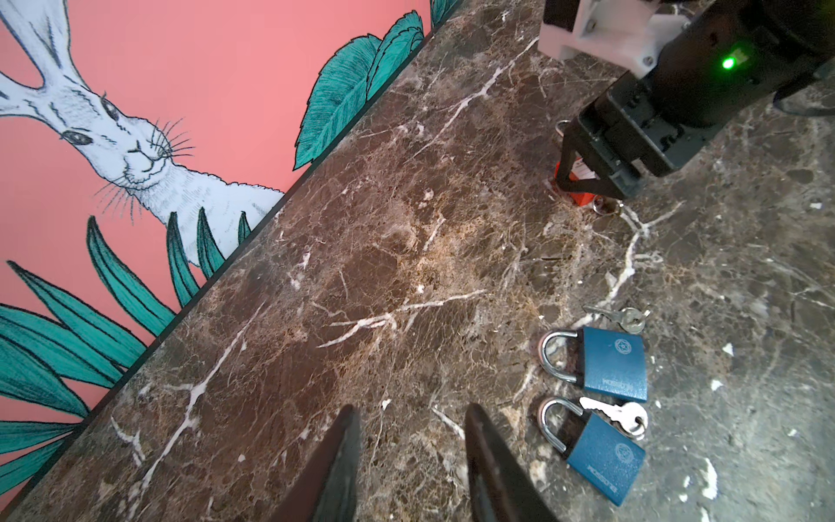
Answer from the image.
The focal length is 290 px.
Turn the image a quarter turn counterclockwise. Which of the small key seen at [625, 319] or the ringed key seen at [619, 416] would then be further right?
the ringed key

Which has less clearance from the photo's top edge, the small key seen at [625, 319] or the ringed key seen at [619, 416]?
the small key

